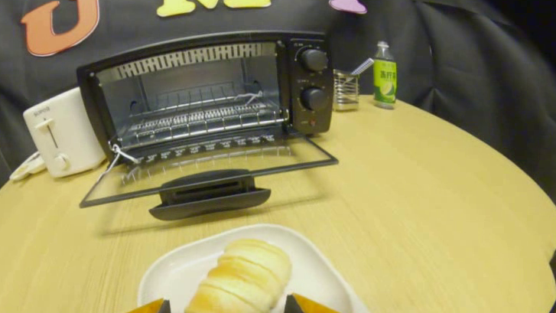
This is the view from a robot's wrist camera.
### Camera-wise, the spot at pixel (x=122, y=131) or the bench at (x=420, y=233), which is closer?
The bench at (x=420, y=233)

